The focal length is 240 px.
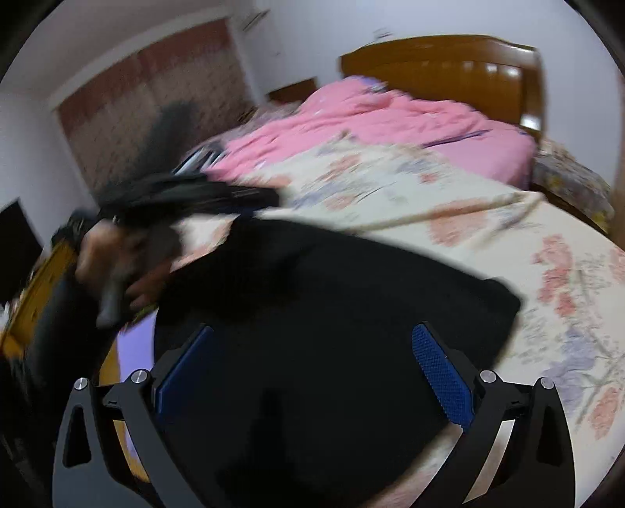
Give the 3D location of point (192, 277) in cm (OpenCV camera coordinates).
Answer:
(-13.6, 2.0, 24.8)

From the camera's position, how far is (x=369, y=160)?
0.531 metres

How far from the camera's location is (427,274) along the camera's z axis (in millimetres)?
178

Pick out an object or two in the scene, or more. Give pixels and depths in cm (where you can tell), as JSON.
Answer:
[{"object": "curtained window", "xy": [148, 102]}, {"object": "pants", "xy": [332, 293], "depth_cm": 18.0}]

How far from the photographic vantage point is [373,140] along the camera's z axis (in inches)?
30.40

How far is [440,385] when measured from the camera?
7.7 centimetres

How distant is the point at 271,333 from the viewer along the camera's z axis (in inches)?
6.87

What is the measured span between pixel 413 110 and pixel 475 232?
3.830 ft

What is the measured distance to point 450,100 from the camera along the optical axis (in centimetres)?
110.7

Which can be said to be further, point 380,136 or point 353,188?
point 380,136

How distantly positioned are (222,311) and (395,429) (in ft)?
0.555

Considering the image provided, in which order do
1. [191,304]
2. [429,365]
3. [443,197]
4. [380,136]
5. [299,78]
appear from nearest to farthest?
[429,365]
[191,304]
[443,197]
[380,136]
[299,78]

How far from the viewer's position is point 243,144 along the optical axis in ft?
3.602

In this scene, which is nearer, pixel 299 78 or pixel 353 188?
pixel 353 188

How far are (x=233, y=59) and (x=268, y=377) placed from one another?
4702mm

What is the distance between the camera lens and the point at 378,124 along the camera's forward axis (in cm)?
88.6

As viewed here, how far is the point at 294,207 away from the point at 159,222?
291 mm

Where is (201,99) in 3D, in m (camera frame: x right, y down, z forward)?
(-1.864, -2.649, 3.040)
